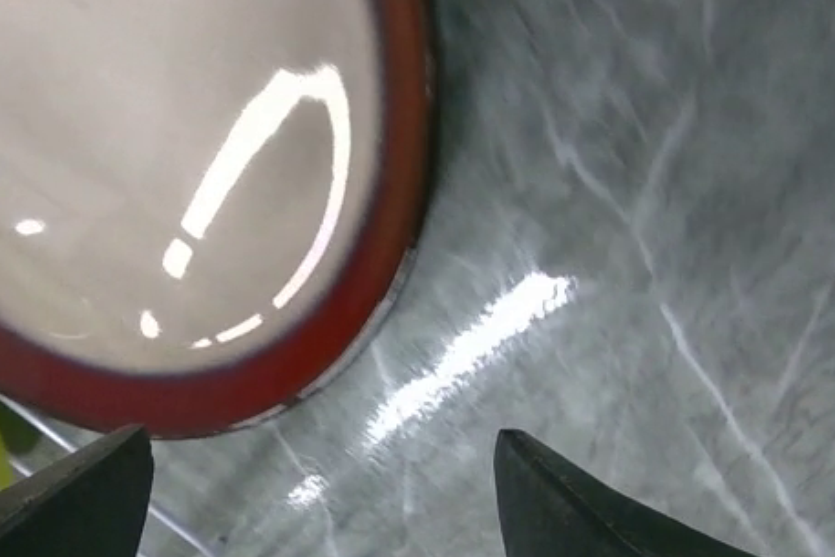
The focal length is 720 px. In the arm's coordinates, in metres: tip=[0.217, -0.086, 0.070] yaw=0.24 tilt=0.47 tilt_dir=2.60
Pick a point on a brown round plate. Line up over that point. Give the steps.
Brown round plate: pixel (117, 152)
Going straight down, the gripper lands at: (400, 313)
Gap right in the image ≈ -0.074 m
Gap up in the image ≈ 0.041 m
Image right, in the arm's axes = (cos(yaw), sin(yaw)) = (cos(0.24), sin(0.24)) = (0.971, 0.238)
Image up, in the arm's axes = (-sin(yaw), cos(yaw)) = (-0.238, 0.971)
Move = gap right * image right + gap up * image up = -0.074 * (0.971, 0.238) + 0.041 * (-0.238, 0.971) = (-0.082, 0.022) m
Goal = tip + move = (0.217, -0.086) + (-0.082, 0.022) = (0.135, -0.064) m
Length of the move = sqrt((-0.082)^2 + 0.022^2) = 0.085 m
Lined up before the move (within 0.02 m)? 0.085 >= 0.02, so no
